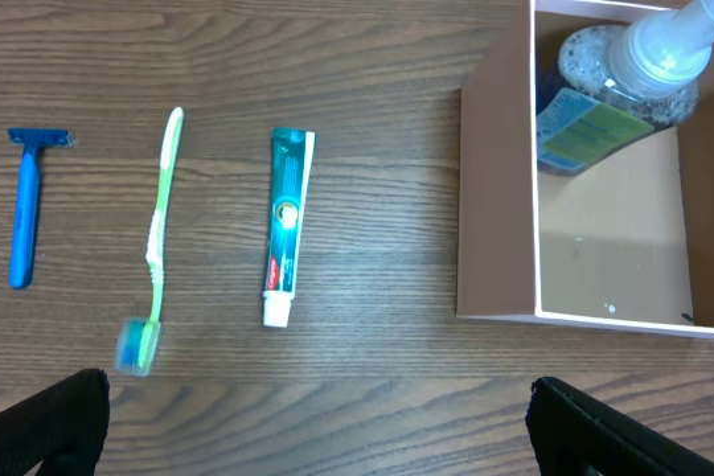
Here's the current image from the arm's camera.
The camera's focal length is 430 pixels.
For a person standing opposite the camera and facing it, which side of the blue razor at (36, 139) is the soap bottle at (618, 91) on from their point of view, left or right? left
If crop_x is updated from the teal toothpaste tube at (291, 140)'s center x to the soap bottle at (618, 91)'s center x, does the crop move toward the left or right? right
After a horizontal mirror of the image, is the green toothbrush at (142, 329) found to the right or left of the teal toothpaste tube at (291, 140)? right
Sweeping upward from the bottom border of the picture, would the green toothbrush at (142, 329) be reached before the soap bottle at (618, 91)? yes
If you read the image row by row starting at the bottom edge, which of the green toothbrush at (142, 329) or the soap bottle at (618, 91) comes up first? the green toothbrush
